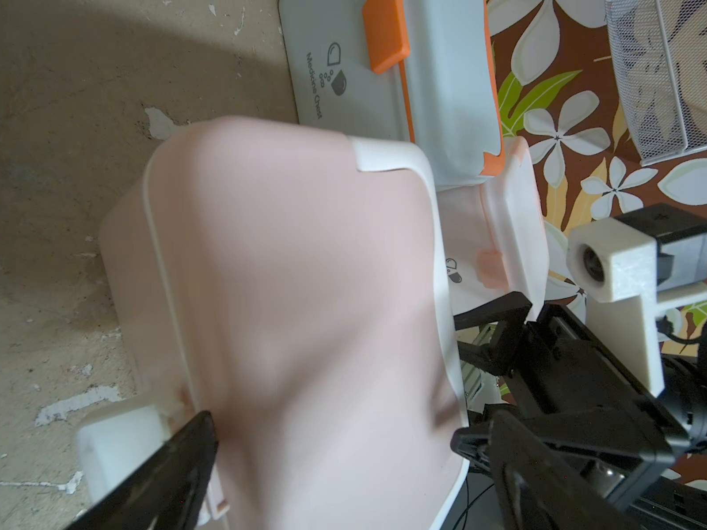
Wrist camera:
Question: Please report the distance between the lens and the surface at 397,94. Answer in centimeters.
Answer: The camera sees the surface at 397,94 at a depth of 22.3 cm.

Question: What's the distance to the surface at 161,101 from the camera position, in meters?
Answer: The camera is separated from the surface at 161,101 by 0.214 m.

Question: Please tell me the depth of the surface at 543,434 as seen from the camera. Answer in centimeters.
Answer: From the lens, the surface at 543,434 is about 14.3 cm away.

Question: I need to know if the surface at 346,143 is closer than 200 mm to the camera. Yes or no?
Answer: yes

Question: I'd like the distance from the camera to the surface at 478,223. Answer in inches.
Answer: The camera sees the surface at 478,223 at a depth of 13.8 in.

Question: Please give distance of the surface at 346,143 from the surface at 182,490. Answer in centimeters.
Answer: distance from the surface at 346,143 to the surface at 182,490 is roughly 11.8 cm

